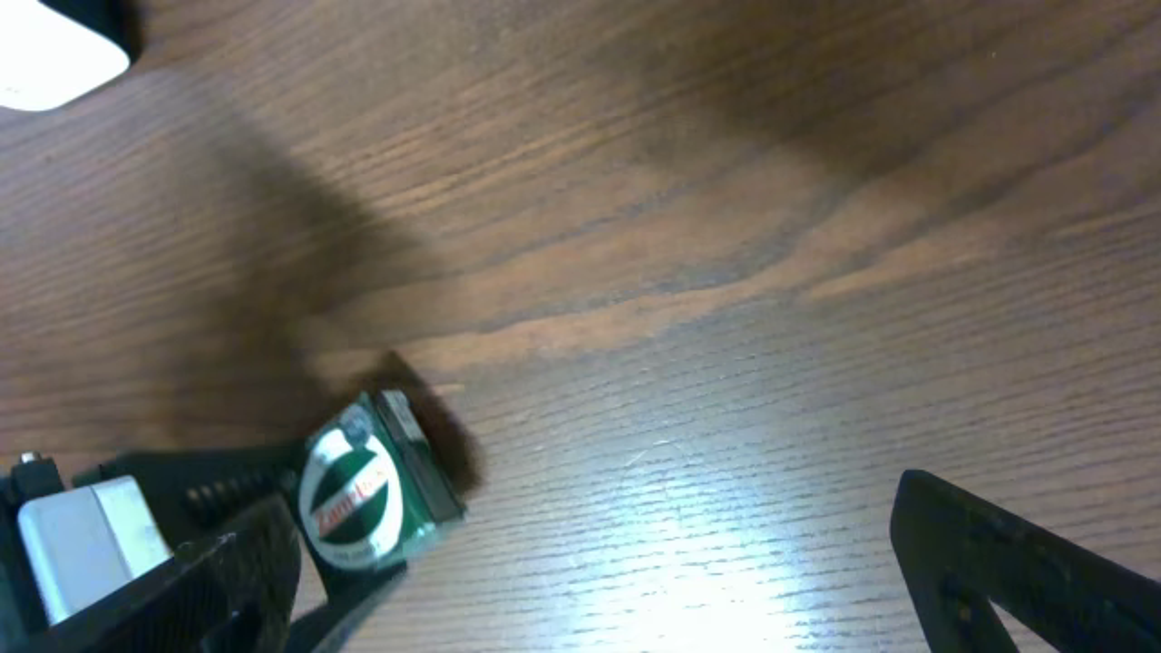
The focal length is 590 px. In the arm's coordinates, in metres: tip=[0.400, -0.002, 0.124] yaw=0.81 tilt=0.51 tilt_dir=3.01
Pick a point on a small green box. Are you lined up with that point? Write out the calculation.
Small green box: at (376, 499)
Where the gripper would land: (686, 410)
Offset right in the image ≈ -0.118 m
Offset up in the image ≈ -0.037 m
Image right, in the arm's axes = (cos(yaw), sin(yaw)) = (cos(0.81), sin(0.81)) = (0.689, 0.724)
Image up, in the arm's axes = (-sin(yaw), cos(yaw)) = (-0.724, 0.689)
Move = offset right × image right + offset up × image up = -0.118 × (0.689, 0.724) + (-0.037) × (-0.724, 0.689) = (-0.055, -0.111) m
Goal = tip + move = (0.400, -0.002) + (-0.055, -0.111) = (0.345, -0.113) m
Distance to move = √((-0.055)² + (-0.111)²) = 0.124 m
Lined up (within 0.02 m)? 0.124 ≥ 0.02, so no
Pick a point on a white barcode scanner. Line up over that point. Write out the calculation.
White barcode scanner: at (62, 35)
Where the gripper would land: (686, 410)
Offset right in the image ≈ -0.280 m
Offset up in the image ≈ 0.163 m
Image right, in the arm's axes = (cos(yaw), sin(yaw)) = (cos(0.81), sin(0.81)) = (0.689, 0.724)
Image up, in the arm's axes = (-sin(yaw), cos(yaw)) = (-0.724, 0.689)
Move = offset right × image right + offset up × image up = -0.280 × (0.689, 0.724) + 0.163 × (-0.724, 0.689) = (-0.311, -0.090) m
Goal = tip + move = (0.400, -0.002) + (-0.311, -0.090) = (0.089, -0.092) m
Distance to move = √((-0.311)² + (-0.090)²) = 0.324 m
Lined up before the move (within 0.02 m)? 0.324 ≥ 0.02, so no
